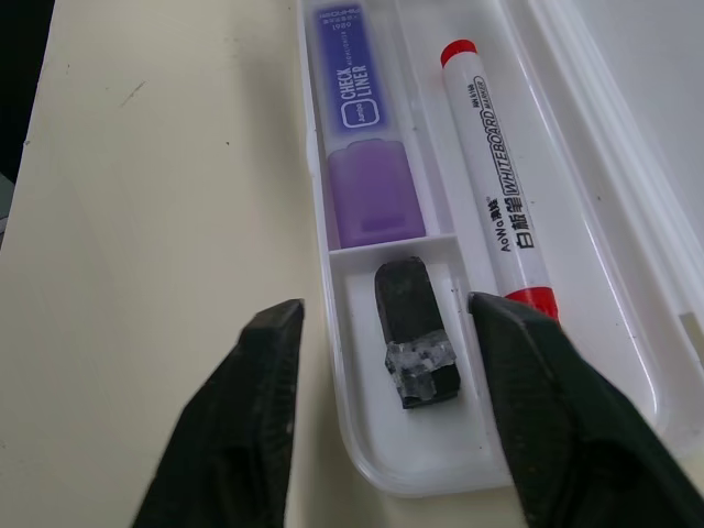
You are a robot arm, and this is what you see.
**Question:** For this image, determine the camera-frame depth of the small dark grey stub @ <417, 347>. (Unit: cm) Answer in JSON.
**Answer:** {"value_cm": 11.0}

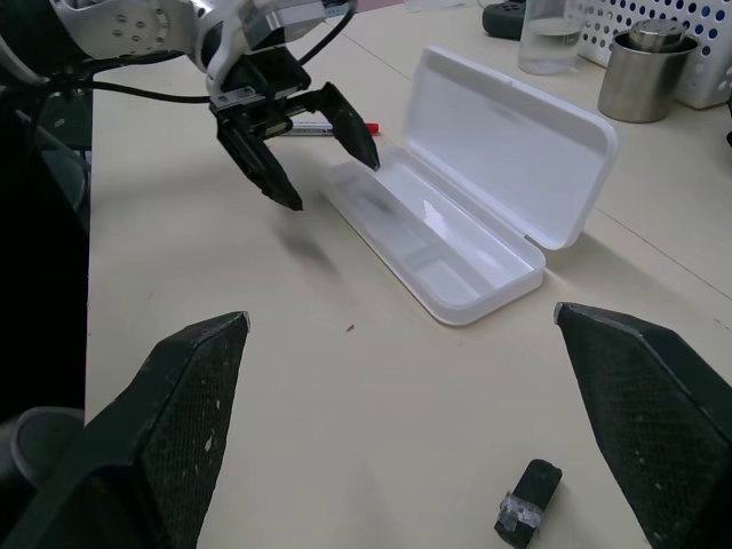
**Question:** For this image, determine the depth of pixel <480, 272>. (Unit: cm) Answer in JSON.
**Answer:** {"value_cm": 30.4}

